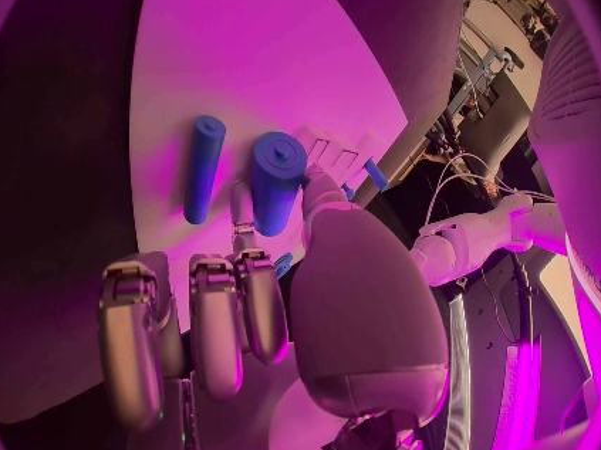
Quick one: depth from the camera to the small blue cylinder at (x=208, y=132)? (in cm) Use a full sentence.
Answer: The depth of the small blue cylinder at (x=208, y=132) is 7 centimeters.
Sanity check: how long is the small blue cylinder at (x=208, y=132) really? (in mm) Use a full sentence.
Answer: The actual length of the small blue cylinder at (x=208, y=132) is close to 48 millimeters.
